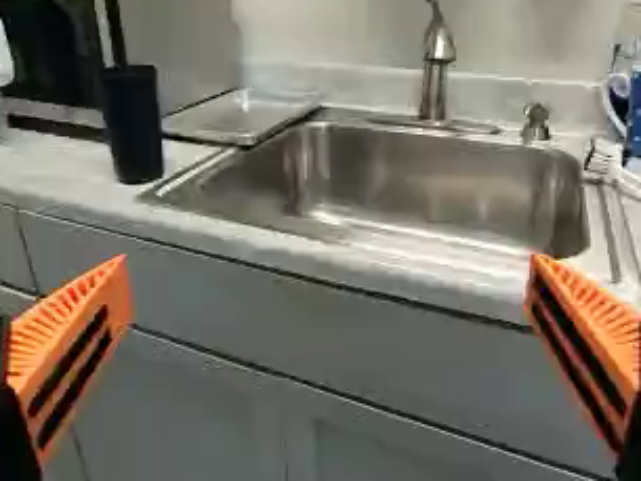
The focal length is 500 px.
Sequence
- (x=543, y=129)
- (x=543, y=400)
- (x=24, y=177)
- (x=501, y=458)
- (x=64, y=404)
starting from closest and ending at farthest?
1. (x=64, y=404)
2. (x=543, y=400)
3. (x=501, y=458)
4. (x=24, y=177)
5. (x=543, y=129)

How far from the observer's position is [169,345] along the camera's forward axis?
770 millimetres

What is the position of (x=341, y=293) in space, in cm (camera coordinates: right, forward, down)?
(2.4, 58.4, 5.7)

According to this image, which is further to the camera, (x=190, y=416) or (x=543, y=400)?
(x=190, y=416)

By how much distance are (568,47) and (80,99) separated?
2.943 feet

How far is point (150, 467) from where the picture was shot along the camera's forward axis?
92.4 cm

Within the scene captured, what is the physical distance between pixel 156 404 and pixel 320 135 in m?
0.54

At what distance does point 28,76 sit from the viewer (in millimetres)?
906

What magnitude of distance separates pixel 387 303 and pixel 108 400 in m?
0.57

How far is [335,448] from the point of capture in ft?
2.38

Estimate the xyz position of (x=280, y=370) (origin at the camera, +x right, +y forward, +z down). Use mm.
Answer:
(-52, 700, 168)

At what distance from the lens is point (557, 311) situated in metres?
0.16

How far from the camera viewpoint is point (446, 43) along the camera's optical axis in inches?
35.39

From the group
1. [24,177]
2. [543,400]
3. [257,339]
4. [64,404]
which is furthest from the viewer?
[24,177]

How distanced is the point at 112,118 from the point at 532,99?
0.74 metres

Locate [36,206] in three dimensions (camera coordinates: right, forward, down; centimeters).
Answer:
(-42.0, 74.6, -5.2)

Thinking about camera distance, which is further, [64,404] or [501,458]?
[501,458]

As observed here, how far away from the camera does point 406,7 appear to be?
94.4 centimetres

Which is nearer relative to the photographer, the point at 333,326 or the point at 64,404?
the point at 64,404

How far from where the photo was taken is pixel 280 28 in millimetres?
1070

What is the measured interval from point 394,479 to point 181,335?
13.52 inches

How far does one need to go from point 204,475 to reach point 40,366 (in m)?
0.82

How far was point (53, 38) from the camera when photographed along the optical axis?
0.85m
